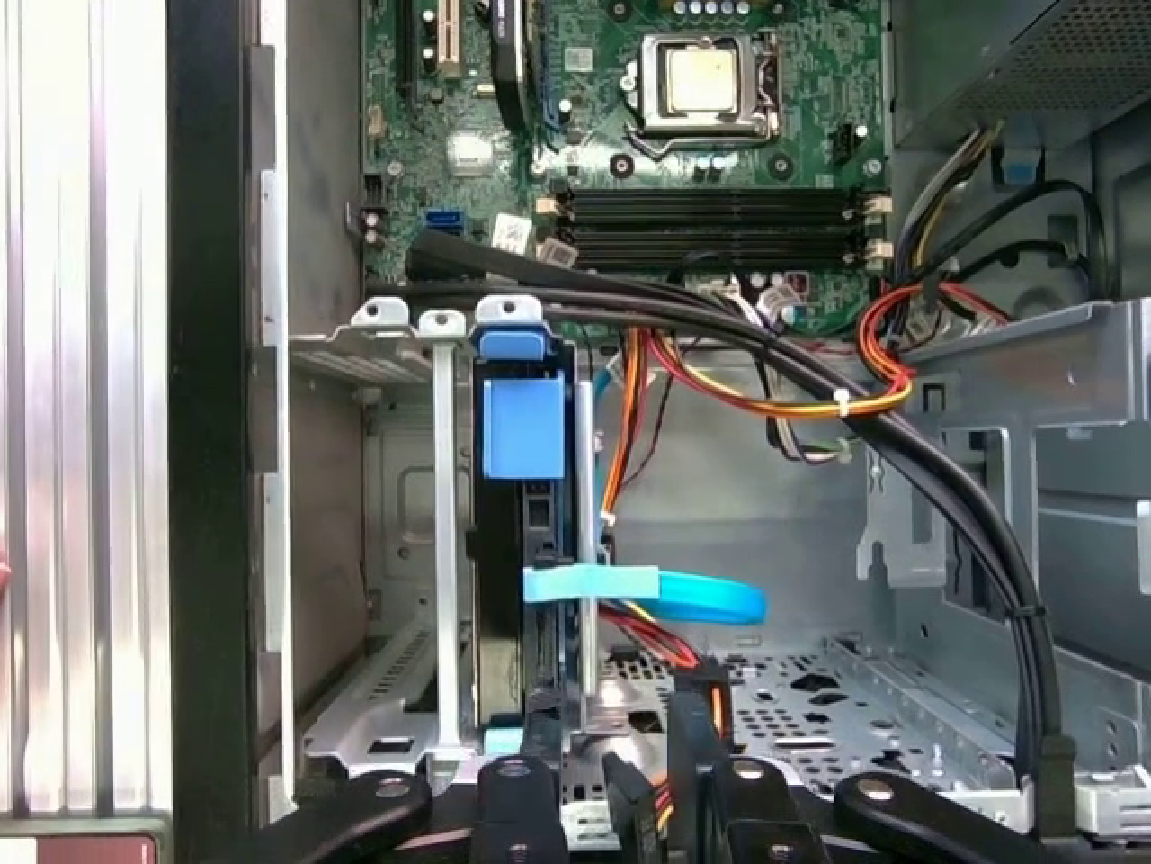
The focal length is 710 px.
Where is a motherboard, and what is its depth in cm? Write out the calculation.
Position in the image: (657, 135)
Edges: (364, 167), (885, 167)
Apparent size = 885 - 364 = 521 px
True size ≈ 24.4 cm
Depth = focal length · true size / apparent size = 710 · 24.4 / 521 = 33.3 cm
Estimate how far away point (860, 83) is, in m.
0.34
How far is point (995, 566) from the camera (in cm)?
21.8
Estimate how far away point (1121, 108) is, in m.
0.31
